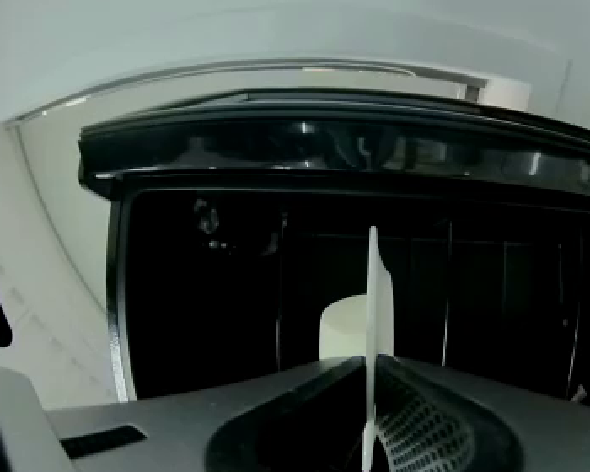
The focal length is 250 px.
I want the one farther from the camera, the fridge near (536,300) or the spot at pixel (272,51). Format: JSON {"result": "spot at pixel (272,51)"}
Could you tell me how far apart the spot at pixel (272,51) and the fridge near (536,300) really are, in mm? No need to be exact. Format: JSON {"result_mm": 883}
In this picture, how far from the camera is the spot at pixel (531,110), in mm? No need to be exact. Format: JSON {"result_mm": 436}
